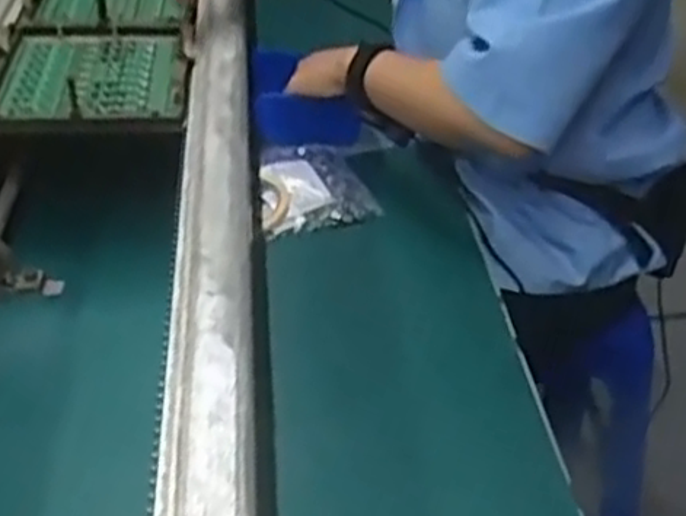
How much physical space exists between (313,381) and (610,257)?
42.7 centimetres

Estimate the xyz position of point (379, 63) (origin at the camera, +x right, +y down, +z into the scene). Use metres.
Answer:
(0.033, -0.177, 0.881)

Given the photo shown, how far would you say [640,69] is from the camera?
86.5 cm

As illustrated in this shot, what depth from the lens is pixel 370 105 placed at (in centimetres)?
90.6

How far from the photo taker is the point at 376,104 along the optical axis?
90.1cm

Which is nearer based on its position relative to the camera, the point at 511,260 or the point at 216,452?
the point at 216,452

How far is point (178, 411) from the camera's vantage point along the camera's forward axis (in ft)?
1.708

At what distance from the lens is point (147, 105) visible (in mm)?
856

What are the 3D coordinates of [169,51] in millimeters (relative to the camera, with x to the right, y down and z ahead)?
(-166, -197, 926)

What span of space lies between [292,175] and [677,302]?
1104 millimetres

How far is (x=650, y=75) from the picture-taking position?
0.896m

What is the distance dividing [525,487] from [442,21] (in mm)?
521

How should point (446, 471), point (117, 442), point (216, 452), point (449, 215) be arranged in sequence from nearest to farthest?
point (216, 452), point (446, 471), point (117, 442), point (449, 215)

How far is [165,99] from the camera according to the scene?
854 mm

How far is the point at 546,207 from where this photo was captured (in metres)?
0.969

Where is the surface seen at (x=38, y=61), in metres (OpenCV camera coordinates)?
(-0.293, -0.188, 0.932)

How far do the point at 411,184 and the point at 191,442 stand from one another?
538mm

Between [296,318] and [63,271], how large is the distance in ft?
0.736

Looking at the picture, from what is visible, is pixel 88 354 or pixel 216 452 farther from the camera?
pixel 88 354

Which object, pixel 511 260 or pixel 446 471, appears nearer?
pixel 446 471

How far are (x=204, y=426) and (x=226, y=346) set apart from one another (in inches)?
2.60

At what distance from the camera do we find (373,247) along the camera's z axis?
0.867m

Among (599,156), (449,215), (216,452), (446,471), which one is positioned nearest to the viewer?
(216,452)
